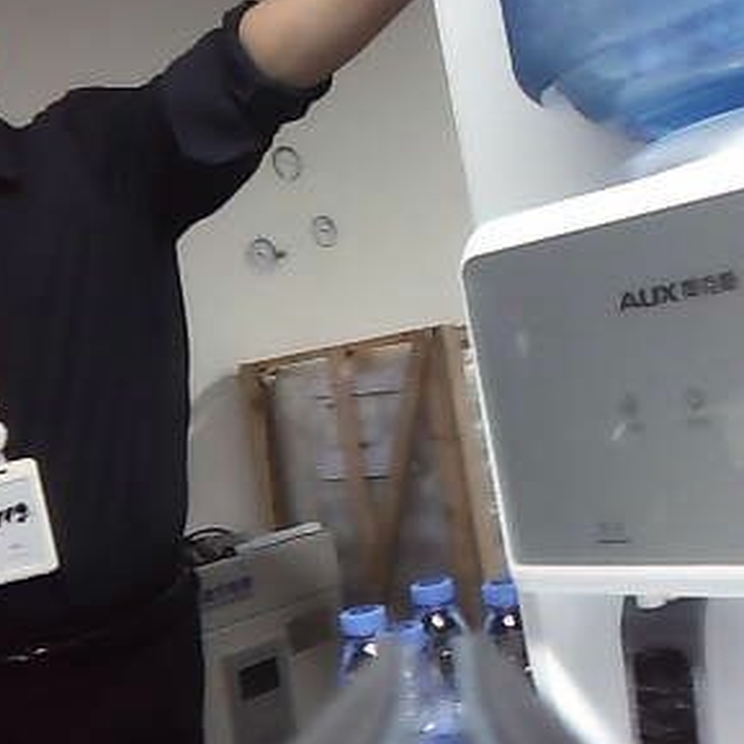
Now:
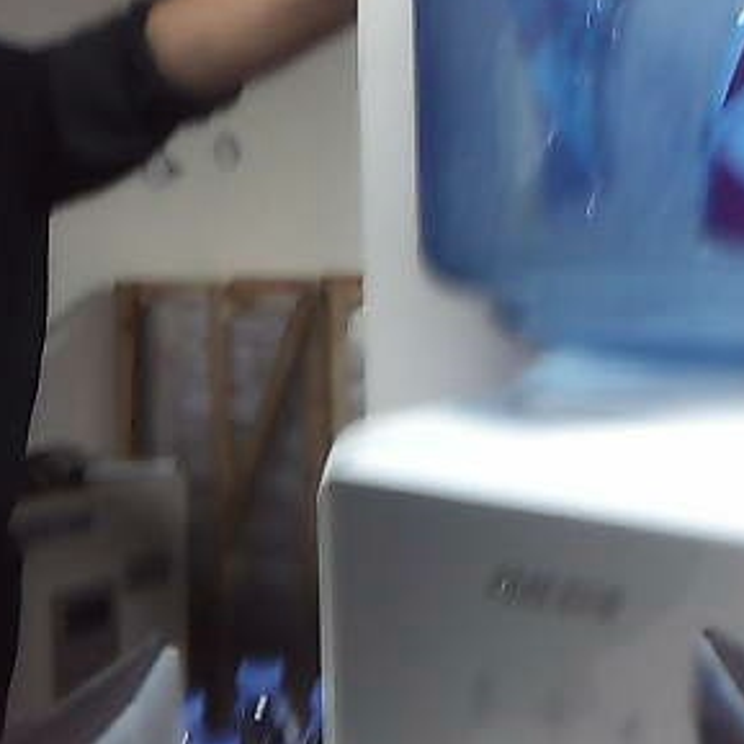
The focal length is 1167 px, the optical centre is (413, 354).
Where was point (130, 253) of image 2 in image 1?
[248, 338]
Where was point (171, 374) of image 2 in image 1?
[303, 443]
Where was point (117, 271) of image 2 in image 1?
[240, 359]
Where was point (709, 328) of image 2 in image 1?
out of view
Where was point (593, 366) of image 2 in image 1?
[680, 129]
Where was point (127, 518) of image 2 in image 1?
[283, 577]
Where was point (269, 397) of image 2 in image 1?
[400, 445]
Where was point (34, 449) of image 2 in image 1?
[187, 533]
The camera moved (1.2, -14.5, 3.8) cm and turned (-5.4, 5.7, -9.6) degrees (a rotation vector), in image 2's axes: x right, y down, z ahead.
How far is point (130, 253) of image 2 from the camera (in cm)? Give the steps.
In image 1: (248, 338)
Lens distortion: small
Corrected for the turn = (248, 338) rotated by (5.4, -5.7, 9.6) degrees = (141, 189)
Parallax in y = 189 - 253 = -64 px
Pixels from centre = 189 - 354 = -165 px
Depth = (focal length * move down - pixels from centre * move ahead) / parallax = (1167 * (-14.5) - (-165) * 3.8) / (-64) = (-16921.5 - (-627)) / (-64) = -16294.5 / (-64) = 254.6 cm
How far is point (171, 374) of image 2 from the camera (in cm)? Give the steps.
In image 1: (303, 443)
Lens distortion: small
Corrected for the turn = (303, 443) rotated by (5.4, -5.7, 9.6) degrees = (181, 304)
Parallax in y = 304 - 374 = -70 px
Pixels from centre = 304 - 354 = -50 px
Depth = (focal length * move down - pixels from centre * move ahead) / parallax = (1167 * (-14.5) - (-50) * 3.8) / (-70) = (-16921.5 - (-190)) / (-70) = -16731.5 / (-70) = 239.0 cm
